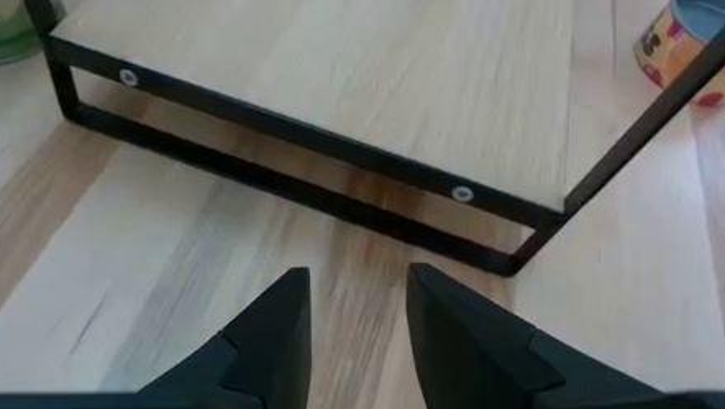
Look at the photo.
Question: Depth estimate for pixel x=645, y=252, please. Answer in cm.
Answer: The distance from the camera to pixel x=645, y=252 is 24.9 centimeters.

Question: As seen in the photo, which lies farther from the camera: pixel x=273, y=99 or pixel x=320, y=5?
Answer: Of pixel x=273, y=99 and pixel x=320, y=5, the one with the larger depth is pixel x=320, y=5.

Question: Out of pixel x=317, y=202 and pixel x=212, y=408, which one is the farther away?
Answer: Depth comparison of pixel x=317, y=202 and pixel x=212, y=408: the farther is pixel x=317, y=202.

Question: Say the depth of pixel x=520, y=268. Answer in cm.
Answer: Looking through the camera, pixel x=520, y=268 is about 22.2 centimeters away.

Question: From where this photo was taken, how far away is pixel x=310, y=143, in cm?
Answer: From the lens, pixel x=310, y=143 is about 19.4 centimeters away.

